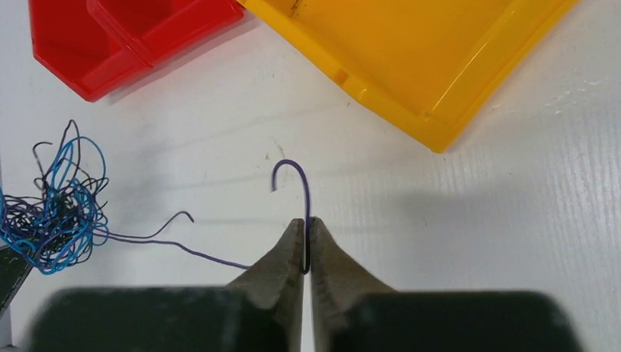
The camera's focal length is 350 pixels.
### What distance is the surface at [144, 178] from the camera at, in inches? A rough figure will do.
16 in.

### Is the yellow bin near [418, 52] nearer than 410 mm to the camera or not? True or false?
True.

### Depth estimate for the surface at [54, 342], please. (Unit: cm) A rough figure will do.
3 cm.

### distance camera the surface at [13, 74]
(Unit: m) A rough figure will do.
0.58 m.

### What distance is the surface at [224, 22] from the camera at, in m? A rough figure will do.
0.29 m.

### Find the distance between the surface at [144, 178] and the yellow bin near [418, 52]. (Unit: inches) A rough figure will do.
13 in.

